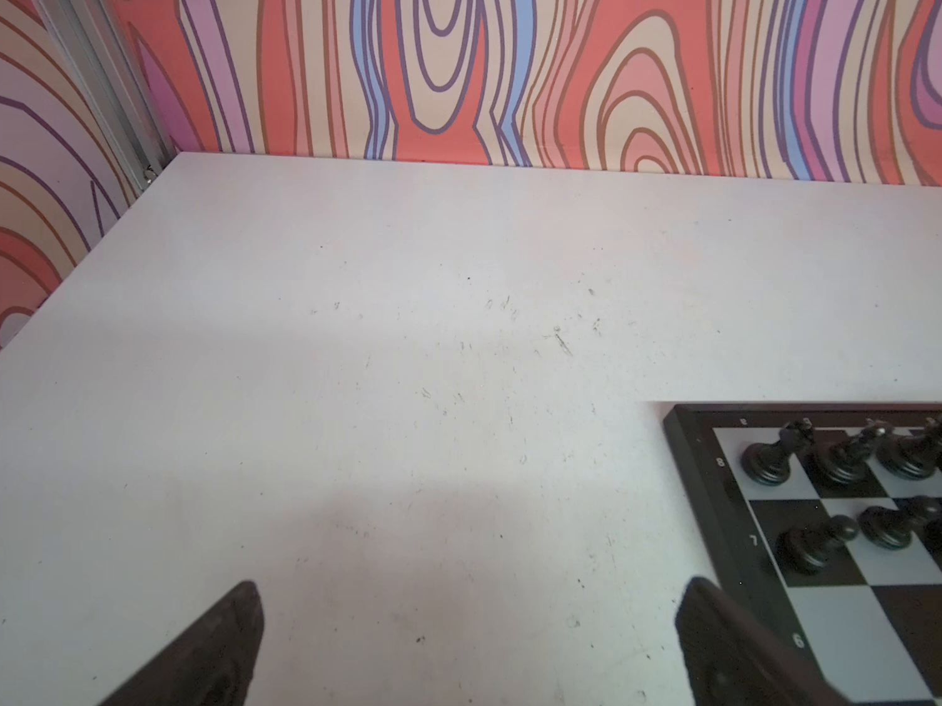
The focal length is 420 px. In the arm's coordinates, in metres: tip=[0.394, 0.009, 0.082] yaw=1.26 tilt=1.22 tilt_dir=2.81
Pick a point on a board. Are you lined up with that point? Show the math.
Board: pixel (837, 624)
Spot straight below the gripper: (450, 676)
Offset right in the image ≈ 0.135 m
Offset up in the image ≈ 0.012 m
Image right, in the arm's axes = (cos(yaw), sin(yaw)) = (cos(1.26), sin(1.26)) = (0.306, 0.952)
Image up, in the arm's axes = (-sin(yaw), cos(yaw)) = (-0.952, 0.306)
Move = offset right × image right + offset up × image up = 0.135 × (0.306, 0.952) + 0.012 × (-0.952, 0.306) = (0.030, 0.132) m
Goal = tip + move = (0.394, 0.009) + (0.030, 0.132) = (0.424, 0.141) m
Distance to move = √(0.030² + 0.132²) = 0.135 m
Lined up (within 0.02 m)? 0.135 ≥ 0.02, so no
